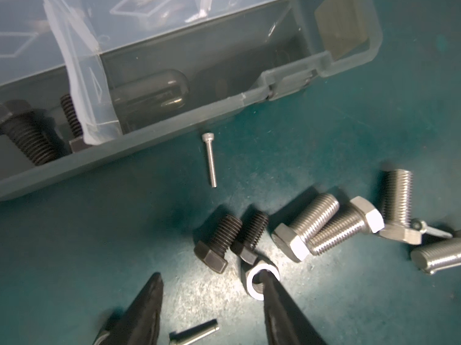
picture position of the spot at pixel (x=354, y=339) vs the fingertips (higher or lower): Lower.
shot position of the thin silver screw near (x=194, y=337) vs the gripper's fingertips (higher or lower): Lower.
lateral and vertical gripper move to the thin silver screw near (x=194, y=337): Left 1.1 cm, down 7.5 cm.
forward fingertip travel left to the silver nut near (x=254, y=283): 3.4 cm.
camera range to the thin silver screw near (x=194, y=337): 14.4 cm.
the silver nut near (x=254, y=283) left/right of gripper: Right.
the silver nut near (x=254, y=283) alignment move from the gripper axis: Right 3.1 cm, down 4.3 cm.
